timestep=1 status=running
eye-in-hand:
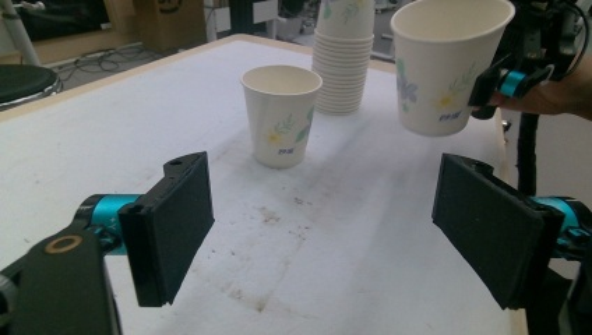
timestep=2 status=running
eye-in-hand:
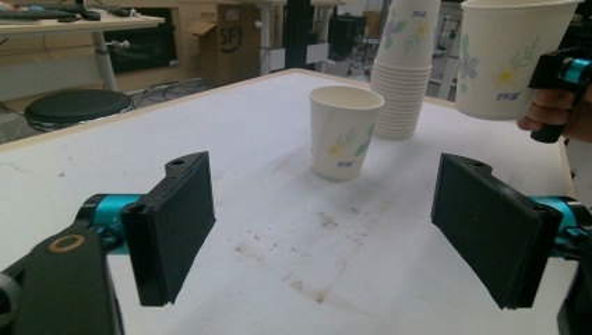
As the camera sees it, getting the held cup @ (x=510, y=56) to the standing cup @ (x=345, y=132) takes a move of 10 cm left, 4 cm down and 7 cm forward.
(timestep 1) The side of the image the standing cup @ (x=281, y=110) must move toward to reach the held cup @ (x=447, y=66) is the right.
